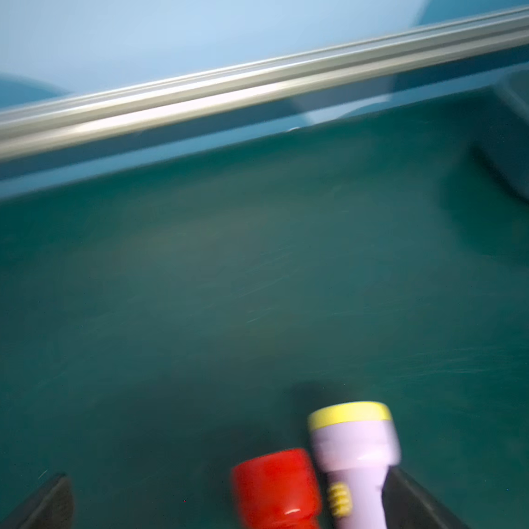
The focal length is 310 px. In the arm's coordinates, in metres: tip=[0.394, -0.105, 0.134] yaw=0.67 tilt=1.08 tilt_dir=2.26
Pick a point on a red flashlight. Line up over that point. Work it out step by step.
Red flashlight: at (275, 480)
Going straight down, the gripper lands at: (232, 494)
Offset right in the image ≈ 0.023 m
Offset up in the image ≈ 0.003 m
Image right, in the arm's axes = (cos(yaw), sin(yaw)) = (cos(0.67), sin(0.67)) = (0.784, 0.621)
Image up, in the arm's axes = (-sin(yaw), cos(yaw)) = (-0.621, 0.784)
Move = offset right · image right + offset up · image up = 0.023 · (0.784, 0.621) + 0.003 · (-0.621, 0.784) = (0.016, 0.017) m
New position = tip + move = (0.394, -0.105) + (0.016, 0.017) = (0.410, -0.088) m
Length of the move = √(0.016² + 0.017²) = 0.023 m
Lined up before the move (within 0.02 m)? 0.023 ≥ 0.02, so no
